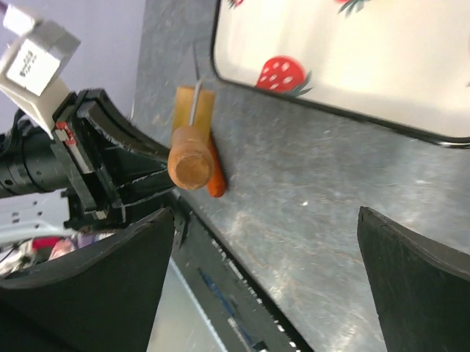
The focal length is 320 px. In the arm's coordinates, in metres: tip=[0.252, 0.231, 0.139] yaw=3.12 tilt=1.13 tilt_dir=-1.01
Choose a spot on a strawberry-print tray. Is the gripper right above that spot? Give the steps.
Strawberry-print tray: at (441, 67)
Spot straight below the gripper: (404, 196)
Gap right in the image: about 0.027 m
Gap up in the image: about 0.088 m
Image right, in the arm's axes = (cos(yaw), sin(yaw)) = (cos(3.12), sin(3.12)) = (-1.000, 0.022)
Image up, in the arm's axes = (-sin(yaw), cos(yaw)) = (-0.022, -1.000)
Move = gap right * image right + gap up * image up = 0.027 * (-1.000, 0.022) + 0.088 * (-0.022, -1.000) = (-0.029, -0.087) m
Target = tip + move = (0.252, 0.231) + (-0.029, -0.087) = (0.223, 0.144) m
Distance to move = sqrt((-0.029)^2 + (-0.087)^2) = 0.092 m
Lined up (within 0.02 m)? 0.092 >= 0.02, so no
